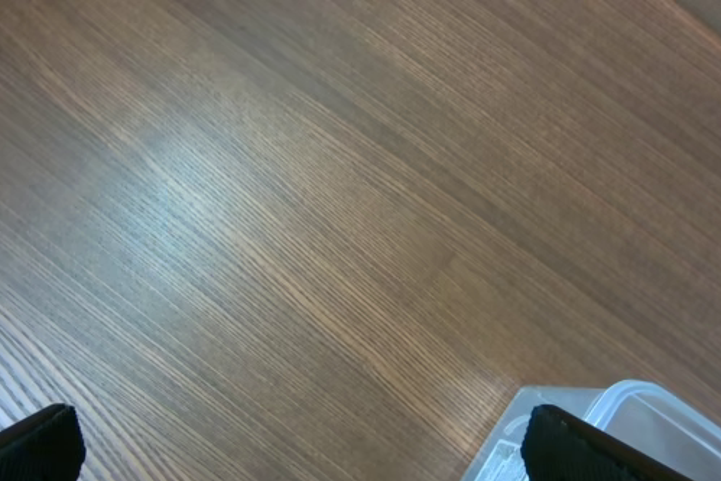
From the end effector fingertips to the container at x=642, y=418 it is 32 cm.
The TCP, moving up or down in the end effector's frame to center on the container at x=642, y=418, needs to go 16 cm down.
